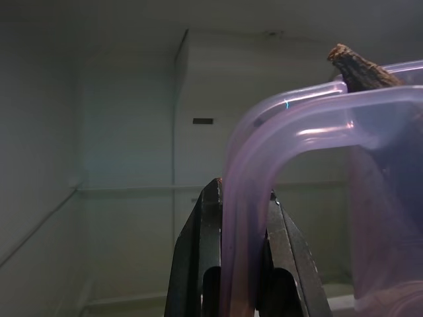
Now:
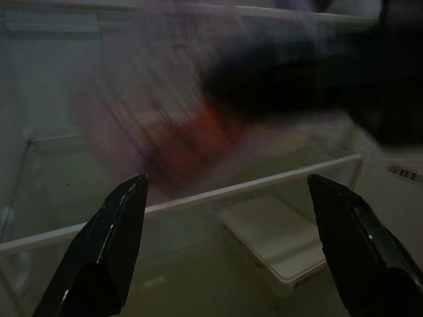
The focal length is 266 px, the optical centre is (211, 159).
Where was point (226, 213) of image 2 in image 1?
out of view
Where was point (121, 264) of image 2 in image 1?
on the gripper
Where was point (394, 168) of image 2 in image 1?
out of view
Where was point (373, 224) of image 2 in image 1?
on the gripper
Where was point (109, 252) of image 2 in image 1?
on the gripper
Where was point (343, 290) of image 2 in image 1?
on the gripper
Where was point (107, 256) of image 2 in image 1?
on the gripper
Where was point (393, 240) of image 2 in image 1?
on the gripper
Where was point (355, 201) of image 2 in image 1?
on the gripper
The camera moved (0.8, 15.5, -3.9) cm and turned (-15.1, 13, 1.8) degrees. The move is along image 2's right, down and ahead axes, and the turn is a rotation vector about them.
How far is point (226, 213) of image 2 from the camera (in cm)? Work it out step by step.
Match in image 1: out of view, so can't triangulate
Depth by eye ≈ 53.6 cm
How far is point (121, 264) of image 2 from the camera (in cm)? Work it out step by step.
Match in image 1: it moves with the camera, so can't triangulate
Depth by eye ≈ 7.4 cm
